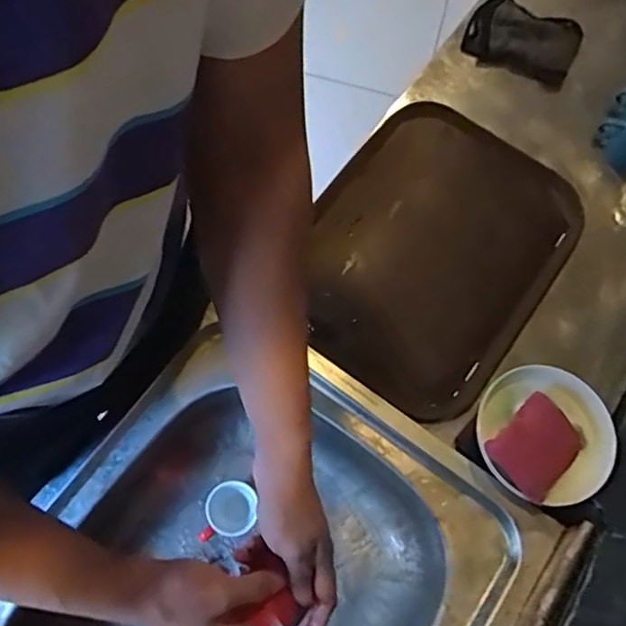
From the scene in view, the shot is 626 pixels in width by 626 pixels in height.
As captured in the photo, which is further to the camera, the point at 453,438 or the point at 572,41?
the point at 572,41

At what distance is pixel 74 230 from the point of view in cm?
28.9

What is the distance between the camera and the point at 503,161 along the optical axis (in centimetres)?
80.5

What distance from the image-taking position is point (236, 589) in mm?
445

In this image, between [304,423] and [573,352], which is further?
[573,352]

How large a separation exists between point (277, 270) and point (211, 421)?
428 mm

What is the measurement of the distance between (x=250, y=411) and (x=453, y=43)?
678mm

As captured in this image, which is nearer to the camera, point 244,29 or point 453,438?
point 244,29

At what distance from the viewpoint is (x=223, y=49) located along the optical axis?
265mm

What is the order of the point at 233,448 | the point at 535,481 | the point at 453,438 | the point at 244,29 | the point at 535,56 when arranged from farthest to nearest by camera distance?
1. the point at 535,56
2. the point at 233,448
3. the point at 453,438
4. the point at 535,481
5. the point at 244,29

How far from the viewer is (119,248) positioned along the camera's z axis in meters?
0.309

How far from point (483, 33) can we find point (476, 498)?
0.666m

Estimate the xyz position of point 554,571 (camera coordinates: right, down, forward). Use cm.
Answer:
(23.7, 25.4, 55.6)

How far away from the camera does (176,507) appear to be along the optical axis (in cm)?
72.0

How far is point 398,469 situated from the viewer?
25.47 inches

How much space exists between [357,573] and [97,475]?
342 mm

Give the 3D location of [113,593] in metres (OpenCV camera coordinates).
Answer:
(-0.141, 0.198, 0.393)

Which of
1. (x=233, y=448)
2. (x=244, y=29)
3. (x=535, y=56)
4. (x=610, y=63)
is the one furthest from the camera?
(x=610, y=63)

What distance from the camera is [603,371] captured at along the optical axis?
0.704m

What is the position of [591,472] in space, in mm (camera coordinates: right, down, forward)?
(292, 168, 596)

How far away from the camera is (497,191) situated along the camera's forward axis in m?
0.805

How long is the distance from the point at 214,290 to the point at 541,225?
535mm

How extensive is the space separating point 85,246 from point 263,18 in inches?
5.69
